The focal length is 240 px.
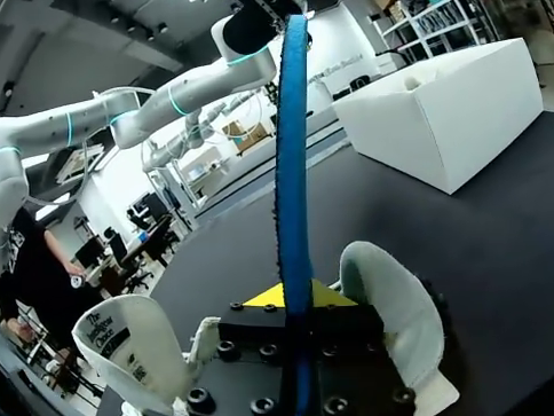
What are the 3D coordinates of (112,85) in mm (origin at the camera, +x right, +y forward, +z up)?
(-3319, 3460, 2290)

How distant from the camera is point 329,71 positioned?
3.330 meters

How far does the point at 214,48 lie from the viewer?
3.878m

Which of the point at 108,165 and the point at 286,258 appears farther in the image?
the point at 108,165

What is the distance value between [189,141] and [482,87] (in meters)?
1.649

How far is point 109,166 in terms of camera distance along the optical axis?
15.292ft

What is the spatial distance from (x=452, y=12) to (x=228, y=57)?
3216 mm

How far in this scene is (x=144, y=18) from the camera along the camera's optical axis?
226.4 centimetres

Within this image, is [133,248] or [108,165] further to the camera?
[108,165]

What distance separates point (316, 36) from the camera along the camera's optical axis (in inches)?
148.14

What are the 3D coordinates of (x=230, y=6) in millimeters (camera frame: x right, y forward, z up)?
(-973, 3194, 3623)

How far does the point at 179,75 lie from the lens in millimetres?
4139

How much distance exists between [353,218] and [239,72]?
1.203 feet

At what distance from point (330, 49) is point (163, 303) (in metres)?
4.841

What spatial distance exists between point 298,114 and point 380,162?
1.425 feet

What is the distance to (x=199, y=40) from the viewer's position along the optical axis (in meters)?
3.781

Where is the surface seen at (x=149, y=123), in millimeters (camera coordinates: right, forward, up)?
(-335, 531, 210)

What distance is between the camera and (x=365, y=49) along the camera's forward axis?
375.9cm

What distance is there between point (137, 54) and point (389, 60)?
3614 millimetres

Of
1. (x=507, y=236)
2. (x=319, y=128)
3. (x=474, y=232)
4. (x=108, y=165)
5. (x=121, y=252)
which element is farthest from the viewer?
(x=108, y=165)

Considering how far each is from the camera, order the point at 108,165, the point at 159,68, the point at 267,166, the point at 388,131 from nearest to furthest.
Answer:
1. the point at 388,131
2. the point at 267,166
3. the point at 159,68
4. the point at 108,165

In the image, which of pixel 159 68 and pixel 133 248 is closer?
pixel 133 248

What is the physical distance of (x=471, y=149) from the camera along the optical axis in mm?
221
